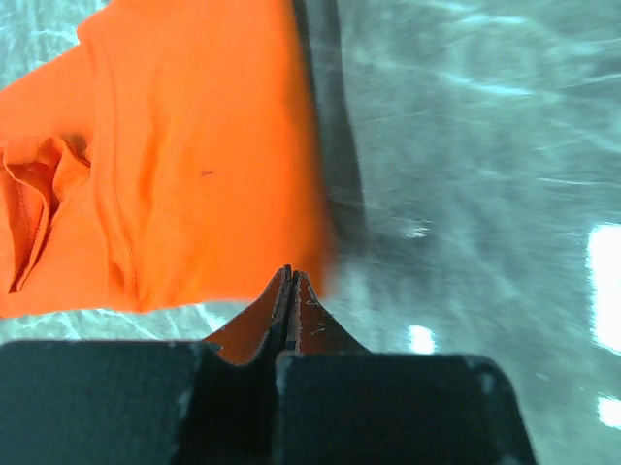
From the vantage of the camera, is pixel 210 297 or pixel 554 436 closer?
pixel 554 436

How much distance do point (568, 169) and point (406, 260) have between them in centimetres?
7.9

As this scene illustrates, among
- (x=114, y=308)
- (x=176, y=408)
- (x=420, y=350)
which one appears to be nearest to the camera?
(x=176, y=408)

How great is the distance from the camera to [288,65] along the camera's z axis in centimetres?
19.7

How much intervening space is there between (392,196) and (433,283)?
0.156 ft

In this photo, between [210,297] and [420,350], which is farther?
[210,297]

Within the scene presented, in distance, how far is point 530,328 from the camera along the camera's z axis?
0.552 feet

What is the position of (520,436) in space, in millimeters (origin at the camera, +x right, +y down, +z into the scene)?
(17, 16, 30)

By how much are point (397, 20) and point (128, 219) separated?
0.203 meters

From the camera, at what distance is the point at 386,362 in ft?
0.108

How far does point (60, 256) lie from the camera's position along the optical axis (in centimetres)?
29.4

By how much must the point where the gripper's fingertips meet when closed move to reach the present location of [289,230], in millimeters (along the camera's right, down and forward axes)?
(-5, -20, 55)

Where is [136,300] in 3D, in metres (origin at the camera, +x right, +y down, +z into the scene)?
(-0.119, 0.045, 0.261)

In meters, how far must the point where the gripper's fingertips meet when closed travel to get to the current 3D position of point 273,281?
0.020

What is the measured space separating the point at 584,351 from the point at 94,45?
33.8cm

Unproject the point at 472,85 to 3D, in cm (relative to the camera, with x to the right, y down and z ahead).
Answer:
(7.4, -6.8, 17.1)

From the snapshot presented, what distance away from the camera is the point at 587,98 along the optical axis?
0.501 ft

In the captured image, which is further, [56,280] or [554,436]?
[56,280]

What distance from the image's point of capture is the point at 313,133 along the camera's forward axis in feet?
0.668

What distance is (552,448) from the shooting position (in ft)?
0.550

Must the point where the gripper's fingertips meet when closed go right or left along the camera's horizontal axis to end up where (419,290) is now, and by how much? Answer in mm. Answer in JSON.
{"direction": "right", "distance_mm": 61}

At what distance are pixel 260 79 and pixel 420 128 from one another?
8.9cm

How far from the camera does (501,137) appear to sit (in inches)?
6.60

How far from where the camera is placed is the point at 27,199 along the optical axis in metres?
0.302

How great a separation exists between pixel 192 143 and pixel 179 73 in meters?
0.046

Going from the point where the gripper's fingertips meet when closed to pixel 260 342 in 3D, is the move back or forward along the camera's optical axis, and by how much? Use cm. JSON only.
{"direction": "back", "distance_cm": 6.9}

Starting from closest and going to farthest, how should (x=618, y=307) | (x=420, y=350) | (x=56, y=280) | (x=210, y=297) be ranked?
(x=618, y=307) < (x=420, y=350) < (x=210, y=297) < (x=56, y=280)
